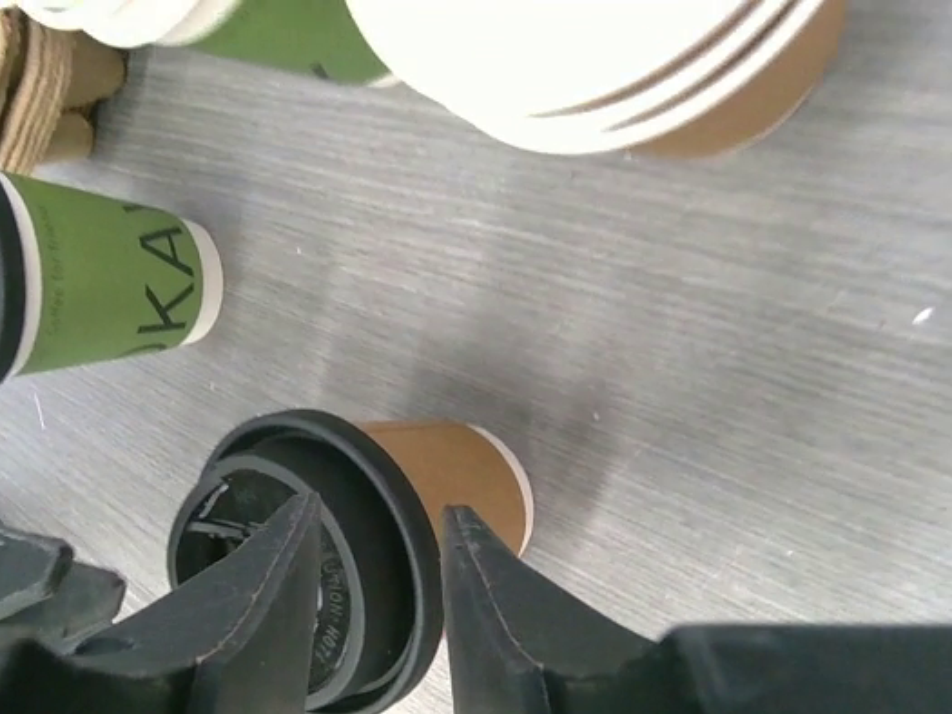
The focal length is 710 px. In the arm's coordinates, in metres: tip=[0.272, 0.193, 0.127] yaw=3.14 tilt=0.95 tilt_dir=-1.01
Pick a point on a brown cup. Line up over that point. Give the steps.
Brown cup: at (454, 463)
Spot straight below the gripper: (584, 455)
Offset right in the image: about -0.021 m
Offset up in the image: about 0.002 m
Image right, in the arm's axes = (cos(yaw), sin(yaw)) = (cos(3.14), sin(3.14)) = (-1.000, 0.002)
Image up, in the arm's axes = (-sin(yaw), cos(yaw)) = (-0.002, -1.000)
Move = offset right * image right + offset up * image up = -0.021 * (-1.000, 0.002) + 0.002 * (-0.002, -1.000) = (0.021, -0.002) m
New position = tip + move = (0.272, 0.193) + (0.021, -0.002) = (0.293, 0.191) m
Length of the move = sqrt(0.021^2 + (-0.002)^2) = 0.021 m
Lined up already (within 0.02 m)? 0.021 >= 0.02, so no
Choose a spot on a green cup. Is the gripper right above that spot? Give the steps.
Green cup: at (8, 276)
Spot straight below the gripper: (584, 455)
Offset right in the image: about -0.160 m
Offset up in the image: about 0.060 m
Image right, in the arm's axes = (cos(yaw), sin(yaw)) = (cos(3.14), sin(3.14)) = (-1.000, 0.002)
Image up, in the arm's axes = (-sin(yaw), cos(yaw)) = (-0.002, -1.000)
Move = offset right * image right + offset up * image up = -0.160 * (-1.000, 0.002) + 0.060 * (-0.002, -1.000) = (0.160, -0.060) m
New position = tip + move = (0.272, 0.193) + (0.160, -0.060) = (0.432, 0.133) m
Length of the move = sqrt(0.160^2 + (-0.060)^2) = 0.171 m
Lined up (within 0.02 m)? 0.171 >= 0.02, so no
